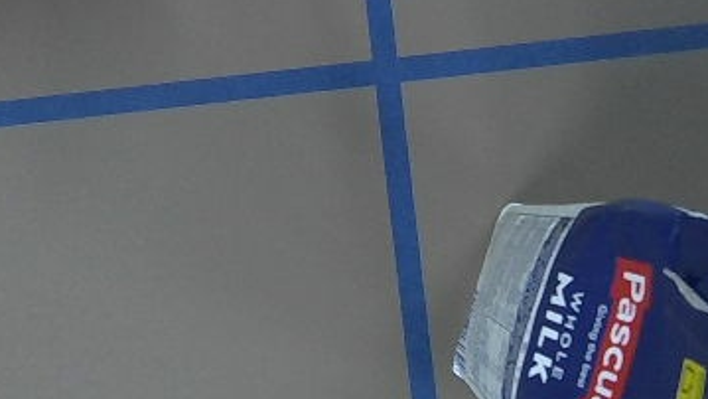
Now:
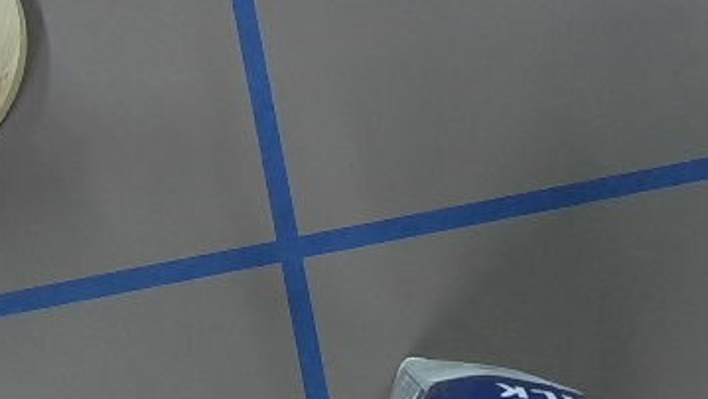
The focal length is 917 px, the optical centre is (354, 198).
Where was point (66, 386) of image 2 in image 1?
[124, 203]
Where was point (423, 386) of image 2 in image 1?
[562, 215]
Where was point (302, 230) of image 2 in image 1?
[402, 50]
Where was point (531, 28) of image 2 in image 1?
out of view
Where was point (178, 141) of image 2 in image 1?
out of view
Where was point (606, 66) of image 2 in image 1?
out of view
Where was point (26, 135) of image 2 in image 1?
out of view
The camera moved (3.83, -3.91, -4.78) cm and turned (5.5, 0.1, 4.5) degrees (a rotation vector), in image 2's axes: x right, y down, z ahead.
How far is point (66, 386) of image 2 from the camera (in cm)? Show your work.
Same point in image 1: (124, 203)
Lens distortion: small
Corrected for the turn = (124, 203) rotated by (-5.5, -0.1, -4.5) degrees = (125, 310)
Shift in y = 310 - 386 = -76 px
Pixels from centre = 310 - 198 = 112 px
Depth = (focal length · move down - pixels from centre · move ahead) / shift = (917 · (-3.91) - 112 · (-4.78)) / (-76) = (-3585.47 - (-535.36)) / (-76) = -3050.11 / (-76) = 40.1 cm
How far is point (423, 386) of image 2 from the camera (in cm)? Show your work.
Same point in image 1: (562, 215)
Lens distortion: small
Corrected for the turn = (562, 215) rotated by (-5.5, -0.1, -4.5) degrees = (566, 287)
Shift in x = 566 - 423 = 143 px
Pixels from centre = 566 - 354 = 212 px
Depth = (focal length · move right - pixels from centre · move ahead) / shift = (917 · 3.83 - 212 · (-4.78)) / 143 = (3512.11 - (-1013.36)) / 143 = 4525.47 / 143 = 31.6 cm
